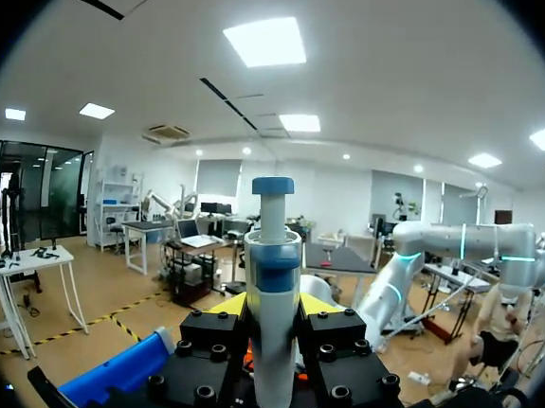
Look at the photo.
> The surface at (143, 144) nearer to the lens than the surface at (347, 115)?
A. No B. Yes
A
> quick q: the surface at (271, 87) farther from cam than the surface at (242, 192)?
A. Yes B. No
B
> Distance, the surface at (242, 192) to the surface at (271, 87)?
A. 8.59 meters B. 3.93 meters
B
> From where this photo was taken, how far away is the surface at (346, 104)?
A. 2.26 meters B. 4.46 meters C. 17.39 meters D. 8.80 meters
A
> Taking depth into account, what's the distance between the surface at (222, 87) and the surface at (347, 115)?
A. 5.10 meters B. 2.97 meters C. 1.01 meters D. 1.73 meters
D
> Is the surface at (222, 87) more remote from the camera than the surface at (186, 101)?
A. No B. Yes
A
